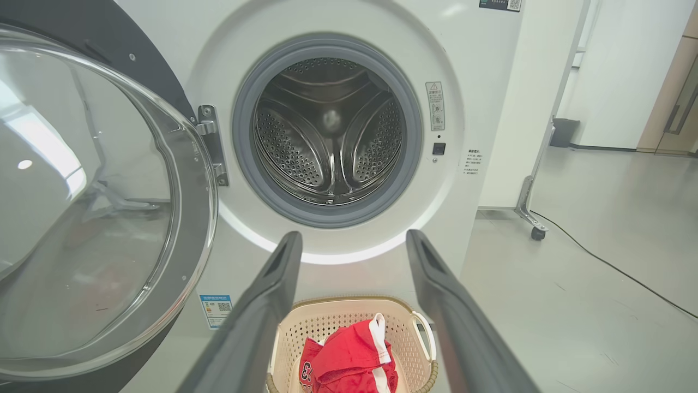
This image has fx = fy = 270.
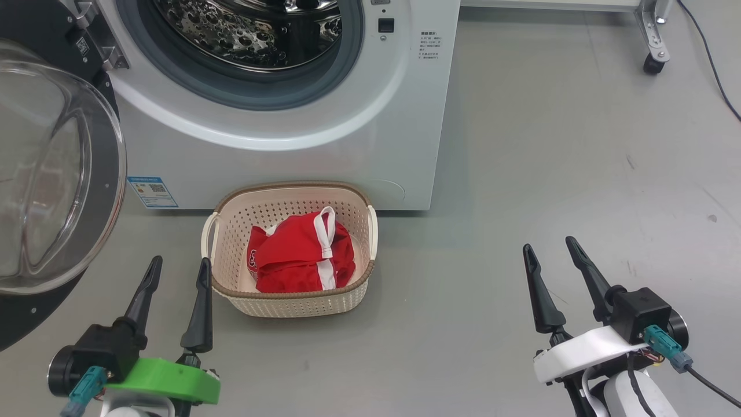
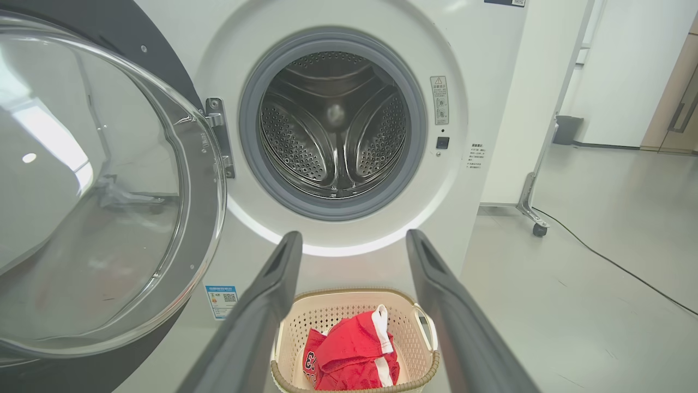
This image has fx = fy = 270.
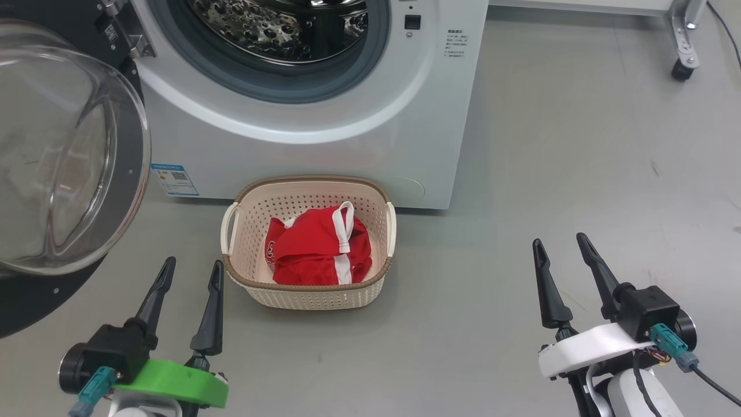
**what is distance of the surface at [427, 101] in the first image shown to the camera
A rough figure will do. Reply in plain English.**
The camera sees the surface at [427, 101] in the first image shown at a depth of 442mm.

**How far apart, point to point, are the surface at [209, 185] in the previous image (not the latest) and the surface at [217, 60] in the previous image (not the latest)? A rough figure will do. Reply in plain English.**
The direct distance between the surface at [209, 185] in the previous image (not the latest) and the surface at [217, 60] in the previous image (not the latest) works out to 211mm.

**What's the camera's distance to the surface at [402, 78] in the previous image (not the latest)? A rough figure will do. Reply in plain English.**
From where the picture was taken, the surface at [402, 78] in the previous image (not the latest) is about 428mm away.

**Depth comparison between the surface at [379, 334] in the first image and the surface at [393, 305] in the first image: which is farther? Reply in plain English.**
Looking at the surface at [379, 334] in the first image and the surface at [393, 305] in the first image, the one further back is the surface at [393, 305] in the first image.

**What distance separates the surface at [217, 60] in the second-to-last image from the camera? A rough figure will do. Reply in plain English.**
Seen from the camera, the surface at [217, 60] in the second-to-last image lies at a depth of 406mm.

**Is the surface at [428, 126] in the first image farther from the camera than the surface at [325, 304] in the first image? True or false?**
false

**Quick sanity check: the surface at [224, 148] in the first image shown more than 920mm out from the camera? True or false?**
false

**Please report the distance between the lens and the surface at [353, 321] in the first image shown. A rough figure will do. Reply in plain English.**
In camera coordinates, the surface at [353, 321] in the first image shown has a depth of 590mm.

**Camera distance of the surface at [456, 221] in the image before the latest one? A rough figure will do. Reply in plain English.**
The z-distance from the camera to the surface at [456, 221] in the image before the latest one is 543mm.

